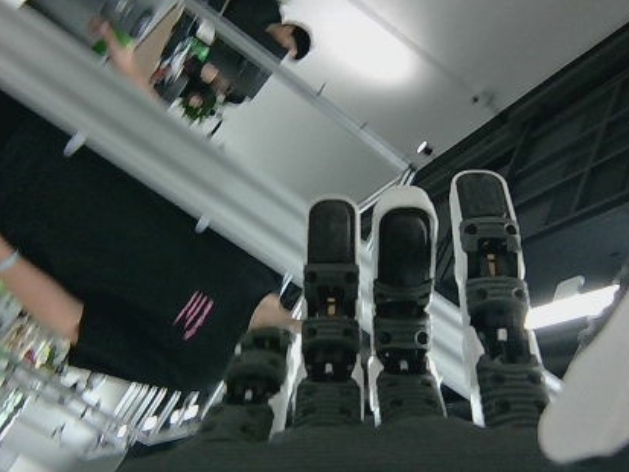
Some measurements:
Between the surface at (x=125, y=154) and the surface at (x=224, y=291), the more distant from the lens is the surface at (x=224, y=291).
The range from the camera to the surface at (x=168, y=469) is 94 millimeters.
Along the camera's viewing axis, the surface at (x=421, y=224) is 213 millimeters out.
The Euclidean distance from the surface at (x=122, y=238) to the surface at (x=168, y=469) measures 1288 millimeters.
The depth at the surface at (x=355, y=448) is 96 millimeters.
Of the surface at (x=122, y=238) and the surface at (x=574, y=422), the more distant from the viewpoint is the surface at (x=122, y=238).
The estimated distance from the surface at (x=574, y=422) to the surface at (x=224, y=291) is 1311 millimeters.
